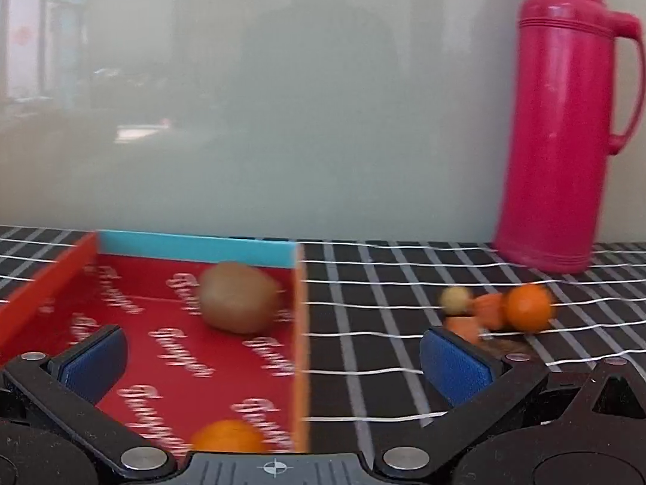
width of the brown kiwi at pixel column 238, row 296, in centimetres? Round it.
Roughly 6 centimetres
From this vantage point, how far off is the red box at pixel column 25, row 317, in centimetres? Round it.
Roughly 24 centimetres
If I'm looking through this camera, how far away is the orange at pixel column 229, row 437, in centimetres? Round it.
Roughly 17 centimetres
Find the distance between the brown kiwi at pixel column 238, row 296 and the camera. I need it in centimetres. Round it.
Roughly 31 centimetres
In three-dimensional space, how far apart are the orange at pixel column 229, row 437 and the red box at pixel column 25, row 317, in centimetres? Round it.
Roughly 16 centimetres
